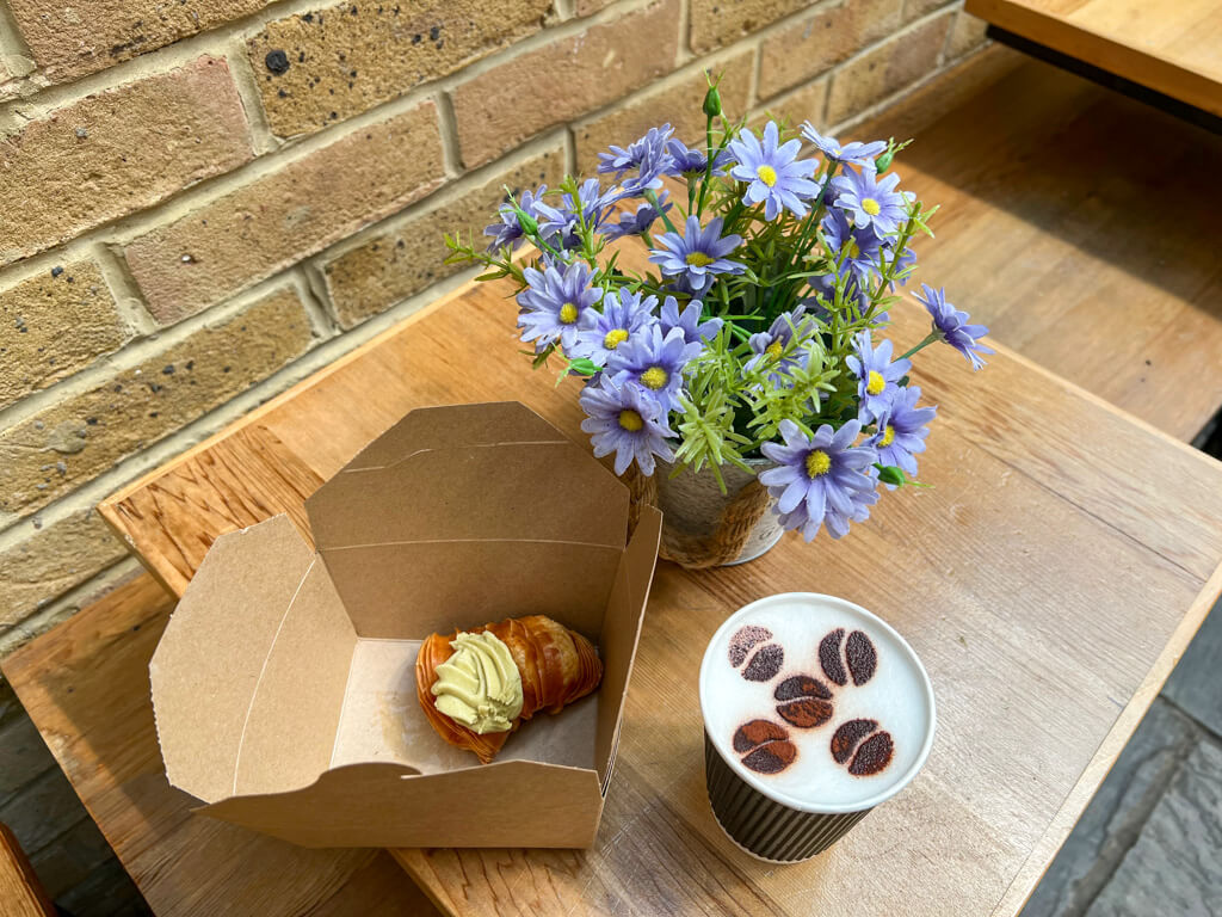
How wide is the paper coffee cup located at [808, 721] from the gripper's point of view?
Roughly 9.8 cm.
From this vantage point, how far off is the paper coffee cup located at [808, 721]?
Roughly 57.8 cm.
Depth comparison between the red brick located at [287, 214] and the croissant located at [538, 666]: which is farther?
The red brick.
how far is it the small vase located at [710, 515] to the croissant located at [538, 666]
Roughly 10.6 cm.
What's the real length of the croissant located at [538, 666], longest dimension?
Roughly 8.4 cm.
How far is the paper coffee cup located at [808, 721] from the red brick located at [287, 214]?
Roughly 43.7 cm.
